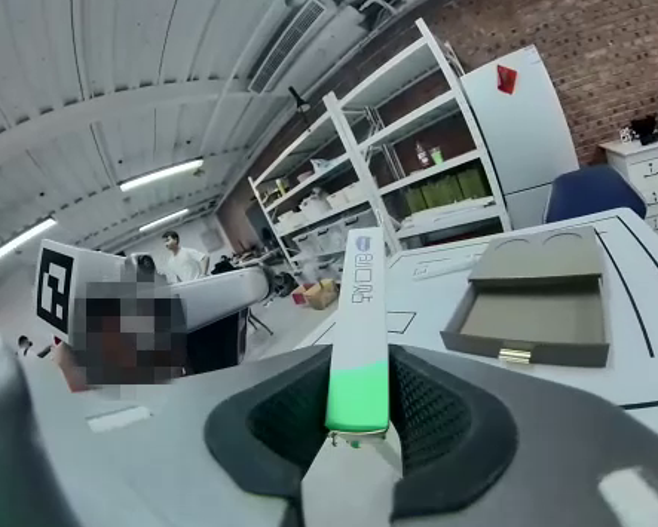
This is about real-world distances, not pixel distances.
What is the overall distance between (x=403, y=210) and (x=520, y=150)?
1.429 m

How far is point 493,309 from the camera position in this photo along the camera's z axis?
0.341m

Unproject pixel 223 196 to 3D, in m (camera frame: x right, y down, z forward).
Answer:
(-2.648, -1.584, 5.260)

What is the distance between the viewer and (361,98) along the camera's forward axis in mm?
1643

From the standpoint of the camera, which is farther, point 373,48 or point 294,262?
point 294,262

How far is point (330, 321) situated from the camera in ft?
2.111

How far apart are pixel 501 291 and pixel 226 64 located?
2890 mm

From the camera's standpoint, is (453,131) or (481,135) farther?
(453,131)

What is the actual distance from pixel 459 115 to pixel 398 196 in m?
1.052

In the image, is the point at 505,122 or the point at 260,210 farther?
the point at 260,210

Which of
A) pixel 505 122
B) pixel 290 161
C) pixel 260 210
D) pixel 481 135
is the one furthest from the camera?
pixel 260 210

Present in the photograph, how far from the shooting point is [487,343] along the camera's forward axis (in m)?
0.266

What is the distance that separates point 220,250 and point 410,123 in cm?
549.5

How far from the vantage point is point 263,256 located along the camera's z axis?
4527 millimetres

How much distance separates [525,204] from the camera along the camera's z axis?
1112mm

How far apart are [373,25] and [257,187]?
2.667 metres

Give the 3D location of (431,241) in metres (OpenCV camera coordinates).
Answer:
(1.114, -0.227, 2.274)

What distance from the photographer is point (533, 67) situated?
65.1cm

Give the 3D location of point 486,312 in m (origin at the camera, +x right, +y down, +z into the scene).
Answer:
(0.280, 0.098, 0.347)

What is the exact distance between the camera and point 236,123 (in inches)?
119.99

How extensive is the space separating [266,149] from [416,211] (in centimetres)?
305.9

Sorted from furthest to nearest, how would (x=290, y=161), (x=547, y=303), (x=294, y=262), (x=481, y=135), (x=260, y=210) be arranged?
(x=260, y=210)
(x=294, y=262)
(x=290, y=161)
(x=481, y=135)
(x=547, y=303)

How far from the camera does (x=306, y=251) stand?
297.4 centimetres
